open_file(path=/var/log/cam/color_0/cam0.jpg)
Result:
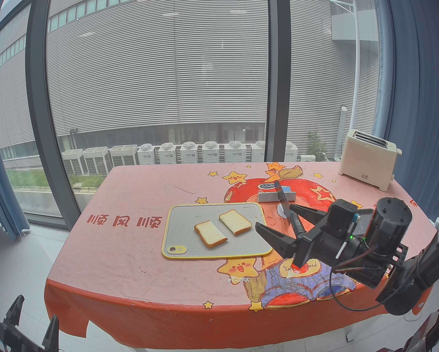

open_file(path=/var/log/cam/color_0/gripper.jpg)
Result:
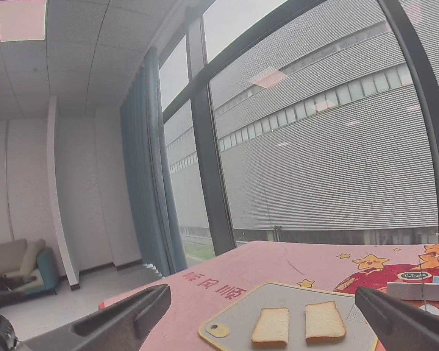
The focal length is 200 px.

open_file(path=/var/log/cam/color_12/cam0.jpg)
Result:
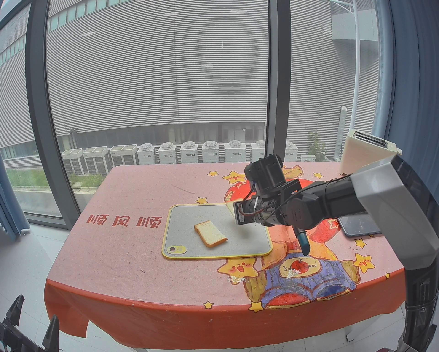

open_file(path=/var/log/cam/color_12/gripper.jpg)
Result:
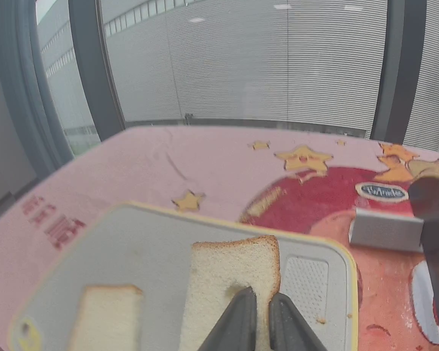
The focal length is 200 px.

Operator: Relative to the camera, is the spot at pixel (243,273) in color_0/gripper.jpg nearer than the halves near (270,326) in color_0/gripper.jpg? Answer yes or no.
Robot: No.
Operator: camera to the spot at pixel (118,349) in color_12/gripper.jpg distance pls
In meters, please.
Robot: 0.088 meters.
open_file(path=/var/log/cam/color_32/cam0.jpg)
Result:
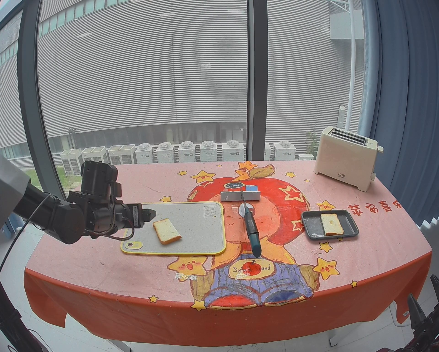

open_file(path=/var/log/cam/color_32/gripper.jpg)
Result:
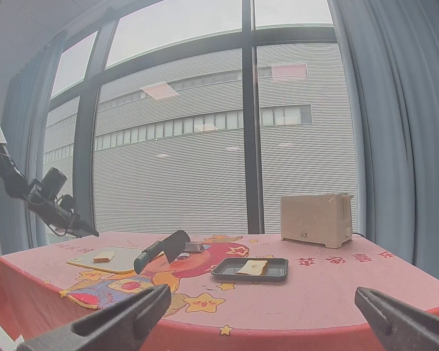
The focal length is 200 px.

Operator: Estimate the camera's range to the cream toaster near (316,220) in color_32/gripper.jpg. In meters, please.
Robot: 0.538 meters.
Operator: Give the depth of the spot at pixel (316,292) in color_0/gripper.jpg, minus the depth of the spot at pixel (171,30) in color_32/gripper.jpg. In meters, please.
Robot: -1.177 meters.
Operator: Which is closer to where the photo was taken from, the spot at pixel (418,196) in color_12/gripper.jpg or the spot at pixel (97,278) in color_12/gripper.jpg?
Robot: The spot at pixel (418,196) in color_12/gripper.jpg.
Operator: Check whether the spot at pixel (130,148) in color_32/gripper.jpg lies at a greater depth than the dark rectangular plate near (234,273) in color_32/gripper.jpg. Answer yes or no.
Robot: Yes.
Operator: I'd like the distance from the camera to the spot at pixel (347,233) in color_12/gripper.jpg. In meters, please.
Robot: 0.144 meters.
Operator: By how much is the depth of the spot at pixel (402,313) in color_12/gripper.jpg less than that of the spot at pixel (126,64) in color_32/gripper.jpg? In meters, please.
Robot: 1.472 meters.
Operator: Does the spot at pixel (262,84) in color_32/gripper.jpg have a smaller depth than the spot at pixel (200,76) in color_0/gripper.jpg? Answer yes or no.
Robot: Yes.
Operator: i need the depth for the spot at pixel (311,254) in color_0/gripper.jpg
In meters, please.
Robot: 0.496 meters.
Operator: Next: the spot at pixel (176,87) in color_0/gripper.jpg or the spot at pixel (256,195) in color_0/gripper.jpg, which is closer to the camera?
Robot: The spot at pixel (256,195) in color_0/gripper.jpg.
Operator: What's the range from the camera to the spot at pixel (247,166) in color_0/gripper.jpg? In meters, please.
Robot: 1.343 meters.
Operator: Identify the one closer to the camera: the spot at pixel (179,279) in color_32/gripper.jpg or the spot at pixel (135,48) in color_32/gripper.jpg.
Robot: The spot at pixel (179,279) in color_32/gripper.jpg.
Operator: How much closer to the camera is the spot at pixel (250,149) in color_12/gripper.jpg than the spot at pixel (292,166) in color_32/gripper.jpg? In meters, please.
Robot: 0.753 meters.
